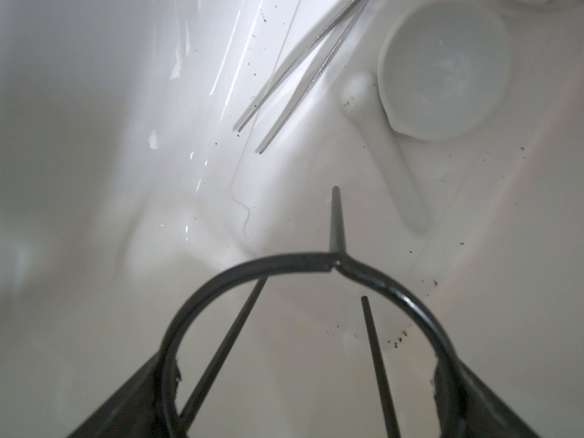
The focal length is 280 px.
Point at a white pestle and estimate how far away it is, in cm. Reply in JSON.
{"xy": [362, 109], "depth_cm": 16.2}
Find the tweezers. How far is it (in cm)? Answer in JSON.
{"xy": [349, 7], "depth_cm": 16.0}
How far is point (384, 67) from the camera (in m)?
0.146
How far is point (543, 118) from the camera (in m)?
0.162
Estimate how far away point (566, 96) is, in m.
0.158
